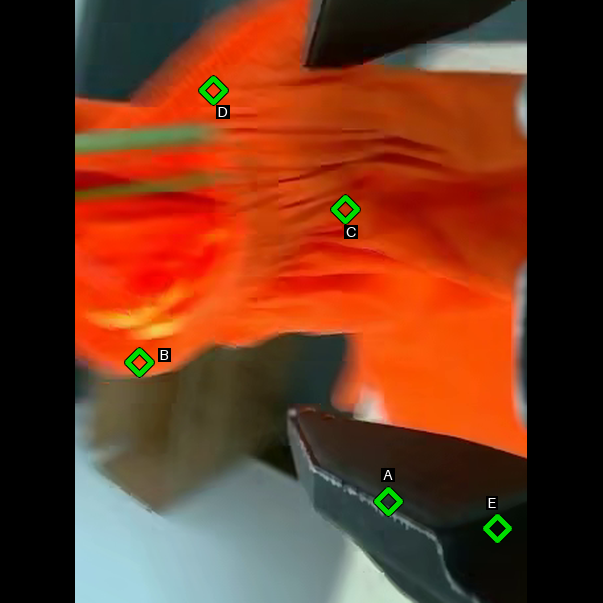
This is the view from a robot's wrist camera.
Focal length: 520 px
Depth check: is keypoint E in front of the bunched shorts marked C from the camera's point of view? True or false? True.
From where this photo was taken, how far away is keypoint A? That's 2.6 inches.
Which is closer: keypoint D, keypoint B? Keypoint D.
